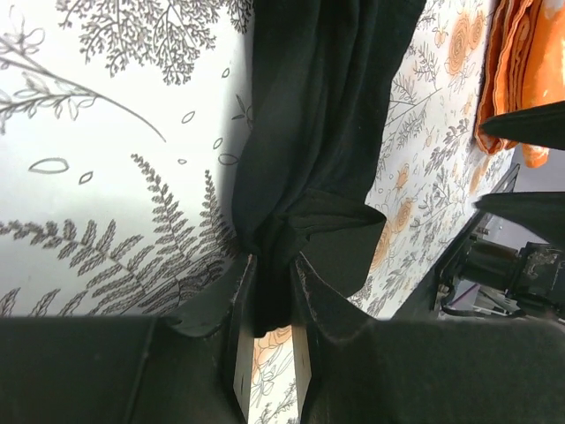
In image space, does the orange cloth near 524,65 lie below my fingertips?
no
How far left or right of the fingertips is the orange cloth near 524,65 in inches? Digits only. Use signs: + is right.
9.5
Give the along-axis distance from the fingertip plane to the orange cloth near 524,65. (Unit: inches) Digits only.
9.5
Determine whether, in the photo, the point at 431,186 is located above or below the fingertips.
above
